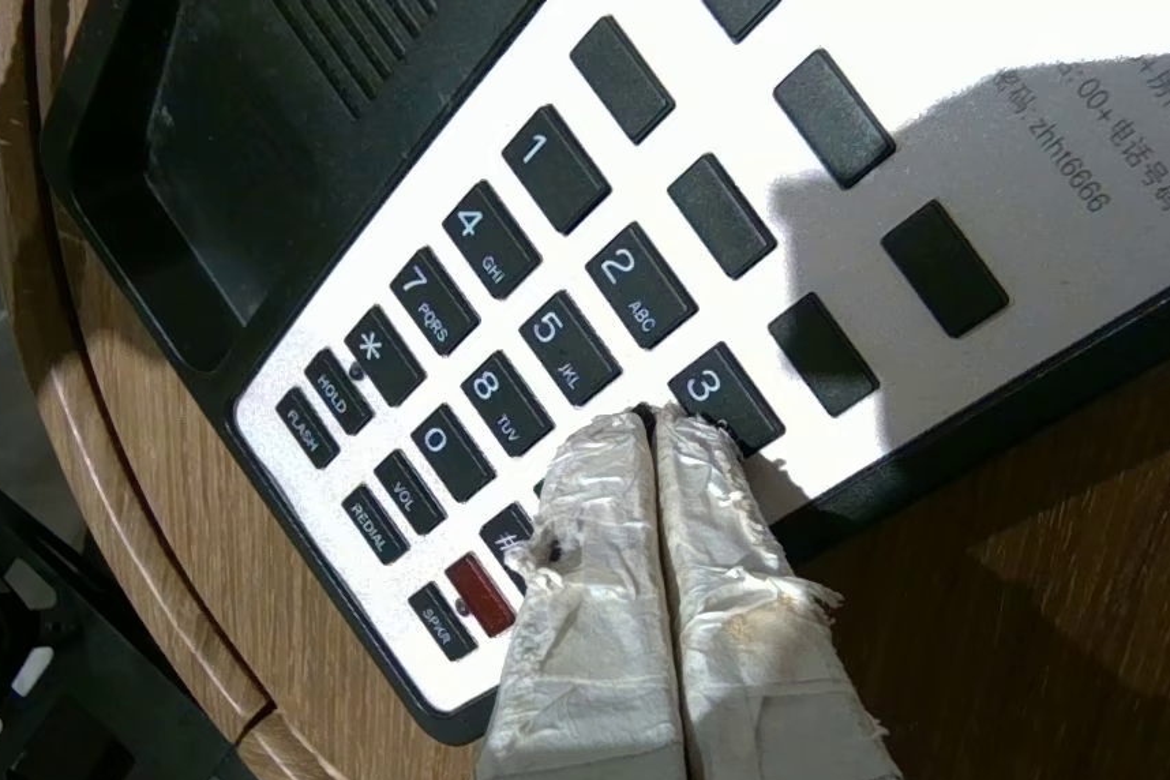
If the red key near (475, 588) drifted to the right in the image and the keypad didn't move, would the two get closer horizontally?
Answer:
yes
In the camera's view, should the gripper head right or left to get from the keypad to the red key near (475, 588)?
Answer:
left
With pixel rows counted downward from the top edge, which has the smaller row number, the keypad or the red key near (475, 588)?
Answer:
the keypad
